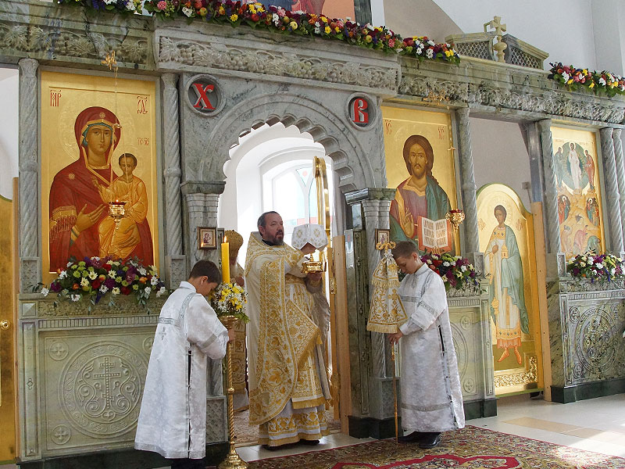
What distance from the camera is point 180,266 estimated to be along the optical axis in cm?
636

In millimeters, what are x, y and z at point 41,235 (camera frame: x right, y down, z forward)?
(-2449, 11, 6031)

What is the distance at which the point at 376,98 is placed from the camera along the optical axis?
7.57 meters

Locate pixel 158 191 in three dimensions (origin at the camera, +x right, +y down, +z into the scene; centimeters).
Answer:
(-151, -43, 657)

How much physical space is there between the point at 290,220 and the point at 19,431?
8.11 meters

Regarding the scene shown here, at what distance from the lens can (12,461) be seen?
251 inches

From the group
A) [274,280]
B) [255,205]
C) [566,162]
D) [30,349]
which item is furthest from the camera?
[255,205]

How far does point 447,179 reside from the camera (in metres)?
8.28

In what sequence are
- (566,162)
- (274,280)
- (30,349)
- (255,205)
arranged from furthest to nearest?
1. (255,205)
2. (566,162)
3. (274,280)
4. (30,349)

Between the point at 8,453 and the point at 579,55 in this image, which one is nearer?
the point at 8,453

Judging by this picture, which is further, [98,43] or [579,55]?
[579,55]

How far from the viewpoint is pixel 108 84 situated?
6508mm

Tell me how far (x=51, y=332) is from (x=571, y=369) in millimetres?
6509

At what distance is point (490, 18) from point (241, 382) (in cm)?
656

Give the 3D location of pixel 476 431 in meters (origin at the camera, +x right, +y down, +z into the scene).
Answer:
(1.73, 2.08, 7.04)

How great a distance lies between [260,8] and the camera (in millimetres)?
6680

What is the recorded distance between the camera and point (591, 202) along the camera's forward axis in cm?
957

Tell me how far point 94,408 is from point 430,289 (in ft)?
10.8

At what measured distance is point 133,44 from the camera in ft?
21.0

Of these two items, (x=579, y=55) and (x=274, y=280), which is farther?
(x=579, y=55)

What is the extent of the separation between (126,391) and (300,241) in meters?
2.16

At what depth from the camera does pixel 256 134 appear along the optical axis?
40.1 feet

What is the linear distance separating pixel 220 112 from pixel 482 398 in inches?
179
